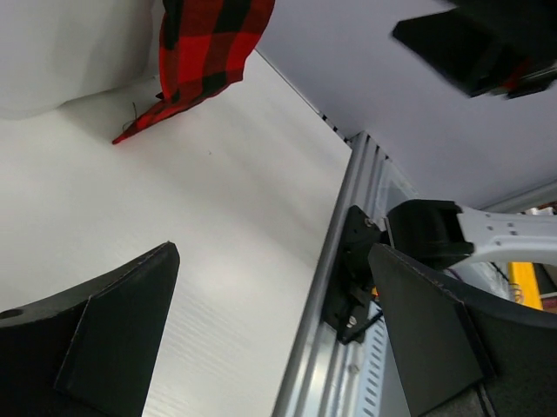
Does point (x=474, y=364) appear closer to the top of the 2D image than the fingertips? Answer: no
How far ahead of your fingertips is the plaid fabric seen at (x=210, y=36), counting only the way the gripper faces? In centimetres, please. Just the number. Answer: 18.9
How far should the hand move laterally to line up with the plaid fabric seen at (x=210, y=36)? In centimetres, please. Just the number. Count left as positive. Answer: +5.3
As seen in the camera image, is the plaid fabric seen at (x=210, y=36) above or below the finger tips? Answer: above
